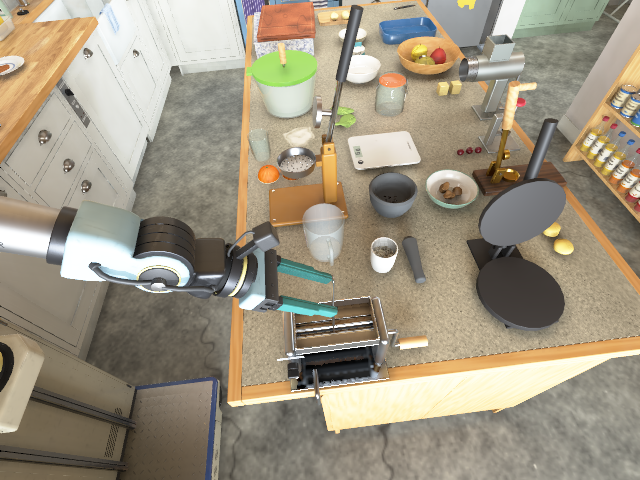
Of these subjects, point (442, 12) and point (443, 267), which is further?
point (442, 12)

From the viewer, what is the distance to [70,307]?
1.612 meters

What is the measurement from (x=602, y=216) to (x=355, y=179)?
1.910 metres

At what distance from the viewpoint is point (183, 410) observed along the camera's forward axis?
54.74 inches

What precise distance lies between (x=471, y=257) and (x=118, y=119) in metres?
2.364

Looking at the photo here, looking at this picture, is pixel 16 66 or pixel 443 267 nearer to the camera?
pixel 443 267

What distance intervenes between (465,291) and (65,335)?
1.718m

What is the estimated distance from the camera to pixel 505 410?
4.830ft

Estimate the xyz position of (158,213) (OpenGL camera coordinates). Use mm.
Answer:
(-1095, 180, -2285)

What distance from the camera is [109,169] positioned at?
205.7cm

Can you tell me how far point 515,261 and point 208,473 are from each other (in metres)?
1.287

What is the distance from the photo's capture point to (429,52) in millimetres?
1518

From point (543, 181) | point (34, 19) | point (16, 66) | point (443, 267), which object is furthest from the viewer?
point (34, 19)

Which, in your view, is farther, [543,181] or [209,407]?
[209,407]

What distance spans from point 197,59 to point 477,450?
3756mm

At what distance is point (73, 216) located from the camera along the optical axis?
0.331m

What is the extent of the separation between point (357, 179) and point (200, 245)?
744 mm

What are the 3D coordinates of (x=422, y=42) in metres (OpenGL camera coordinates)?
(0.460, 0.886, -1.512)

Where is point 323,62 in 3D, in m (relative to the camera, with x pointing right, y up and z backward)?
(0.016, 0.818, -1.554)

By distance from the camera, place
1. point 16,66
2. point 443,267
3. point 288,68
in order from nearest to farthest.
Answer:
1. point 443,267
2. point 288,68
3. point 16,66

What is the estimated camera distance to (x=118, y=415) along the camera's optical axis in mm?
1240

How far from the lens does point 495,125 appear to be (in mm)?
1071

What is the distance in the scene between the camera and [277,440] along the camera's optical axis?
1.448 m
